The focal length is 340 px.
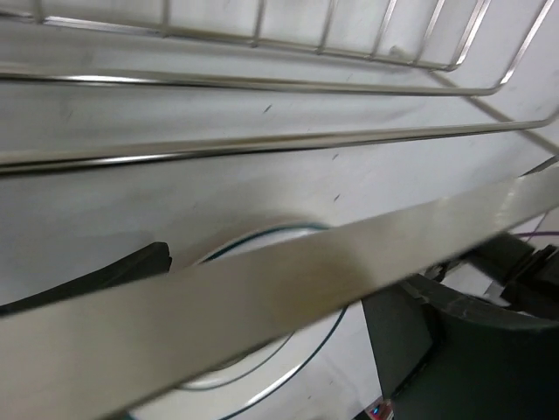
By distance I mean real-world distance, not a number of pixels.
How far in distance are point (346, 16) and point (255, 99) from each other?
0.057 meters

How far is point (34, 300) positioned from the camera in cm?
8.4

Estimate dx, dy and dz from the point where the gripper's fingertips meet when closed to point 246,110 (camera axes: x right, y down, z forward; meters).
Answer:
(-0.006, -0.063, 0.004)

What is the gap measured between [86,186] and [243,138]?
68 mm

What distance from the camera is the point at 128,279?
0.110 metres

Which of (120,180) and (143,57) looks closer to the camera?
(143,57)

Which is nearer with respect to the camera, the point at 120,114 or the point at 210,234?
the point at 120,114

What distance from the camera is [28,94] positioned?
10.6 centimetres

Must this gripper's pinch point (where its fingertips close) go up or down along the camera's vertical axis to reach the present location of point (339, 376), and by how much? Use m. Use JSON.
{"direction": "down", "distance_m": 0.210}

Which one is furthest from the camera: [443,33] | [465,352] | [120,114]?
[443,33]

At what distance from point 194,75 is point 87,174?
55 millimetres

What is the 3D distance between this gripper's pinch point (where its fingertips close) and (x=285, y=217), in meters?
0.064

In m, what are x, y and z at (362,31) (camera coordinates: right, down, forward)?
(0.044, -0.089, 0.167)

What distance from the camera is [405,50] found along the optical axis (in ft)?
0.628

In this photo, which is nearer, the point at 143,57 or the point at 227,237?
the point at 143,57

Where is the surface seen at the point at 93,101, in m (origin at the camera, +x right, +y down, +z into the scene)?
(-0.062, -0.039, 0.117)

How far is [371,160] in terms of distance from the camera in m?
0.231

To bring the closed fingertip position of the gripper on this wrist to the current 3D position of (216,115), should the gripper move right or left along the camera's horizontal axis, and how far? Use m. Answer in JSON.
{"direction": "left", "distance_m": 0.019}

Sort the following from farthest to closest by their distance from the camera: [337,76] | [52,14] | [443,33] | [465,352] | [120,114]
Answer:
[443,33], [337,76], [120,114], [52,14], [465,352]

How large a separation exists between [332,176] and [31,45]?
0.162 metres

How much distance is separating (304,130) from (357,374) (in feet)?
1.552

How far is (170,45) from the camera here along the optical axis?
0.121 meters

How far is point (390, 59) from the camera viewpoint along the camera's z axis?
0.189 meters

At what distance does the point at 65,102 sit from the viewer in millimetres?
112

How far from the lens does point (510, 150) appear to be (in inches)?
14.66

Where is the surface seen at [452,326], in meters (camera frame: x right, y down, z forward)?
(0.037, 0.024, 0.071)

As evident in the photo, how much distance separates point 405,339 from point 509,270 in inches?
15.32
